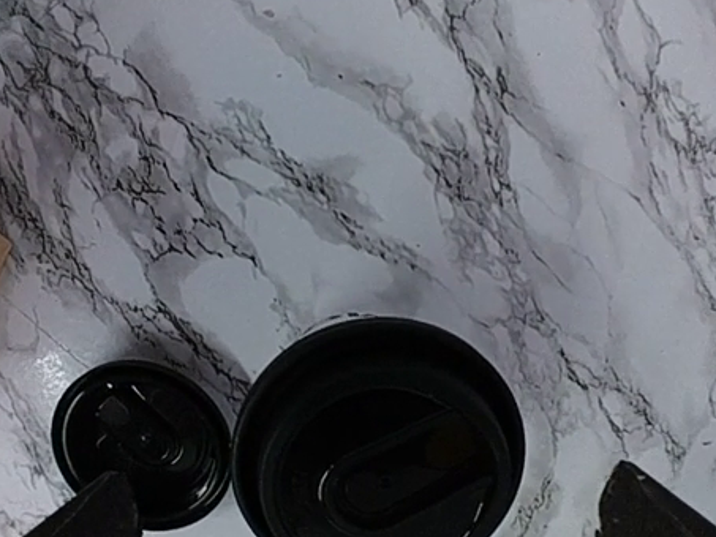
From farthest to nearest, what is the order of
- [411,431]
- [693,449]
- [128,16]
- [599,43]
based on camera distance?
[693,449] → [599,43] → [128,16] → [411,431]

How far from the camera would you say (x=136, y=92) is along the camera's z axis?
0.798ft

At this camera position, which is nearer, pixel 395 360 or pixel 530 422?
pixel 395 360

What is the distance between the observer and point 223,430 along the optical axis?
237mm

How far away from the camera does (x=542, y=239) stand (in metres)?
0.268

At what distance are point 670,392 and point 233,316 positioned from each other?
0.252m

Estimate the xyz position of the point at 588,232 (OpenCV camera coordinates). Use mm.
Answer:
(122, -18, 270)

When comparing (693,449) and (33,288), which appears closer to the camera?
(33,288)

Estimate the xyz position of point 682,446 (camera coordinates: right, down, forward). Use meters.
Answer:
(0.201, 0.114, 0.287)

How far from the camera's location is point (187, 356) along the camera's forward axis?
25.5 centimetres

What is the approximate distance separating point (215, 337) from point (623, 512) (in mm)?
206

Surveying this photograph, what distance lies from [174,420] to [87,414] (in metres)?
0.044

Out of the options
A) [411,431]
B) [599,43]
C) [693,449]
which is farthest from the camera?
[693,449]

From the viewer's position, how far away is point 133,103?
24.4 centimetres

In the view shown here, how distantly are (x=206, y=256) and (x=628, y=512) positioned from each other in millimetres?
213

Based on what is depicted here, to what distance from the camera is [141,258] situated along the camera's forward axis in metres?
0.249

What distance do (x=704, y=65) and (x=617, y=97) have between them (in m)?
0.076

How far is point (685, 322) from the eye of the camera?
0.281 metres

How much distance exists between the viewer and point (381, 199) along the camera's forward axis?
259 mm

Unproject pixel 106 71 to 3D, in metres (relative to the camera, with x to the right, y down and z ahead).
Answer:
(-0.127, -0.097, 0.241)

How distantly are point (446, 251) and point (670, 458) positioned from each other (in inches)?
7.84

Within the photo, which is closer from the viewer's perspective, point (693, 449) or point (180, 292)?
point (180, 292)

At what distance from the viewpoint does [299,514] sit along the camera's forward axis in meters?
0.141
